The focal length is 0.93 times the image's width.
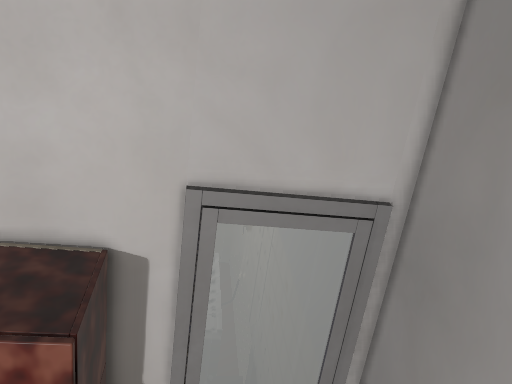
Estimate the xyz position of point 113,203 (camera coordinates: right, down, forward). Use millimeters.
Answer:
(-305, 25, 1028)

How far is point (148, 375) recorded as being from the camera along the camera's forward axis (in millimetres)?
1225

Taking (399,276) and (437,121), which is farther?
(399,276)

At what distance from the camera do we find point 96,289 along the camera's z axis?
959mm

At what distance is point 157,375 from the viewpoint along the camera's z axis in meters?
1.228

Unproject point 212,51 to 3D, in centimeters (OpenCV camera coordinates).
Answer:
(-8.4, -27.0, 92.2)

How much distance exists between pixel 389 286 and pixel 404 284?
81 millimetres

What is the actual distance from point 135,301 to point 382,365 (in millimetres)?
617

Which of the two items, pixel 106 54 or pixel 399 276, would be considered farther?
pixel 399 276

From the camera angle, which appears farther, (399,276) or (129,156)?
(399,276)

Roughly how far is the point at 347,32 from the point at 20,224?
0.786 metres

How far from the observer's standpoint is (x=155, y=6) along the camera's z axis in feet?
2.890

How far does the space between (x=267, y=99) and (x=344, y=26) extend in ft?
0.667

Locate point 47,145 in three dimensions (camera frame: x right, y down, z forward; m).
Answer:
(-0.419, -0.093, 0.964)

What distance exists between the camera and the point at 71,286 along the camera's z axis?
0.922 meters

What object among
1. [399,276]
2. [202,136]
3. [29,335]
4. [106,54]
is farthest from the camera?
[399,276]

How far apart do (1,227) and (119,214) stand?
0.820 ft

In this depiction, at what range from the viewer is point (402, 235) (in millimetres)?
1122

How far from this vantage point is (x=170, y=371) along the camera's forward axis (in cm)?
122.7

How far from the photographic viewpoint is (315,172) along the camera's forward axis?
1045mm

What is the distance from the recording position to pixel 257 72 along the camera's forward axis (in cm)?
94.7

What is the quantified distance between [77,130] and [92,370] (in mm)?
493

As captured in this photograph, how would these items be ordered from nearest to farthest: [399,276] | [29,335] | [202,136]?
[29,335], [202,136], [399,276]
